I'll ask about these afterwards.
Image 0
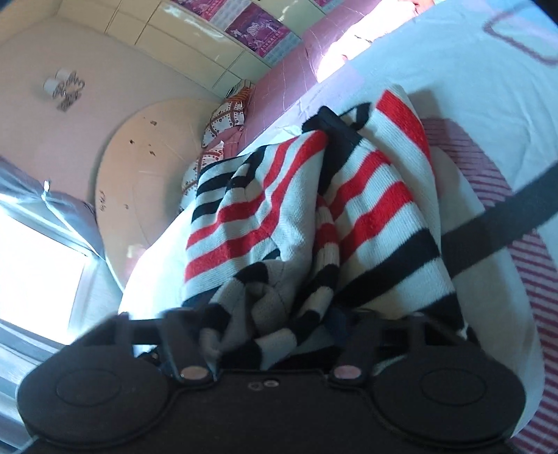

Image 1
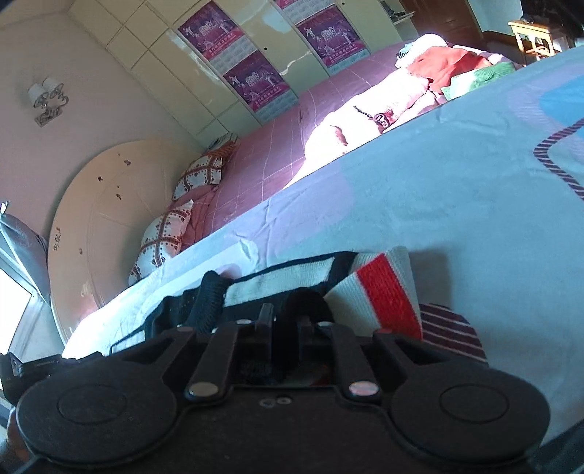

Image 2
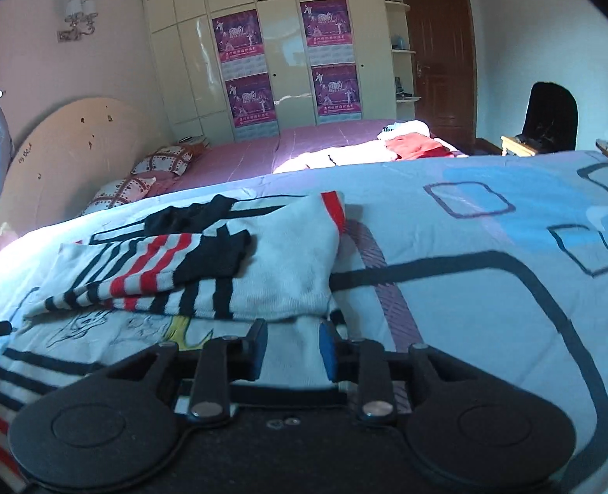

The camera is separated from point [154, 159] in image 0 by one hundred forty-nine centimetres.
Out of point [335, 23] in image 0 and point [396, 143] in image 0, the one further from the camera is point [335, 23] in image 0.
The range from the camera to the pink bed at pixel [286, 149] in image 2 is one hundred fifty-two centimetres.
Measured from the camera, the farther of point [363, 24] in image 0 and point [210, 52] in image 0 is point [210, 52] in image 0.
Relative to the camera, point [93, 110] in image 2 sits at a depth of one hundred twenty-six centimetres.
